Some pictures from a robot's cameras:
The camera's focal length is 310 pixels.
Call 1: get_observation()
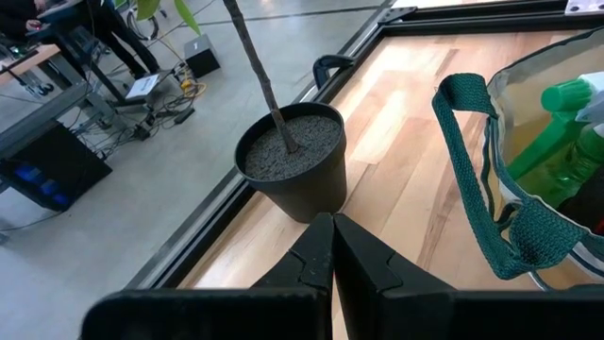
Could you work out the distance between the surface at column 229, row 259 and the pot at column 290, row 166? Roughly 0.14 m.
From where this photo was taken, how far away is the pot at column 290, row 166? Roughly 0.31 m.
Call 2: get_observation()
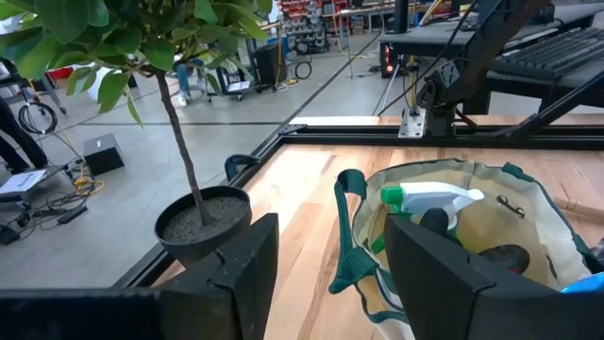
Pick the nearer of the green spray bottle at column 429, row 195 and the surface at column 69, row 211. The green spray bottle at column 429, row 195.
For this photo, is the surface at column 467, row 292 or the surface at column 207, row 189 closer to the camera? The surface at column 467, row 292.
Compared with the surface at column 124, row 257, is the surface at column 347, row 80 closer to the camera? No.
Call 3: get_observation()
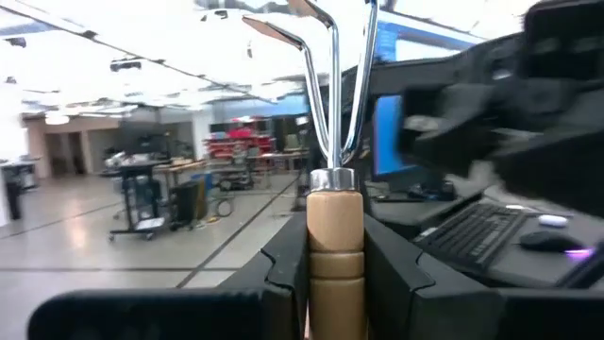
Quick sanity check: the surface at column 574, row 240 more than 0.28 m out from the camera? Yes.
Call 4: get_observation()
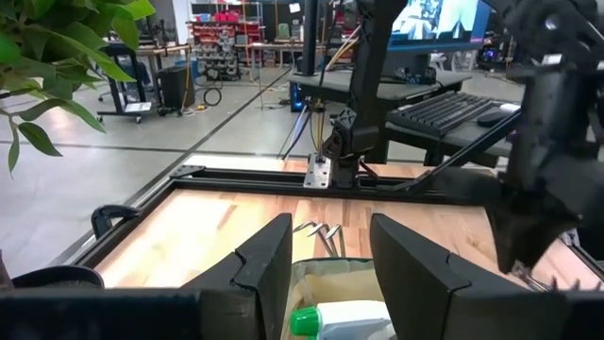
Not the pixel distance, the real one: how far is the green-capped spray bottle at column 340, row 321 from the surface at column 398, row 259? Roughly 0.11 m.
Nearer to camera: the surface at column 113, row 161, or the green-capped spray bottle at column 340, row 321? The green-capped spray bottle at column 340, row 321.
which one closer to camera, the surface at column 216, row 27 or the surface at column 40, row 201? The surface at column 40, row 201.
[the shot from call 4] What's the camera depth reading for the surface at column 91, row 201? Roughly 2.29 m.
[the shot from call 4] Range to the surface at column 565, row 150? Roughly 0.27 m.
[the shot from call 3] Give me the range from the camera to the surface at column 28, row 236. Roughly 4.21 m.
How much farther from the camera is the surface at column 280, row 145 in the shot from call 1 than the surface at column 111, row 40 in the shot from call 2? 0.12 m.
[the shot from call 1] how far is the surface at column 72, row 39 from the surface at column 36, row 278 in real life Roughly 2.08 m.
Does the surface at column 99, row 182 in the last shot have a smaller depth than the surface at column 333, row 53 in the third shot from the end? Yes.
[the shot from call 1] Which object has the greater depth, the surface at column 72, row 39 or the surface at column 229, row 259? The surface at column 72, row 39.
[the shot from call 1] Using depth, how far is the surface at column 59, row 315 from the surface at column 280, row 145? Roughly 1.96 m.
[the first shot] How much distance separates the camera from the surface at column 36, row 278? Roughly 1.87 m.
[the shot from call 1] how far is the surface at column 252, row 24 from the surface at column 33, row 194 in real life Roughly 2.88 m.
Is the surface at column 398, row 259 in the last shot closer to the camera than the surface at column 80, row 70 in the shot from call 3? Yes.
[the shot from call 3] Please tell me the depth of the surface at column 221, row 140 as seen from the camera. Roughly 5.82 m.
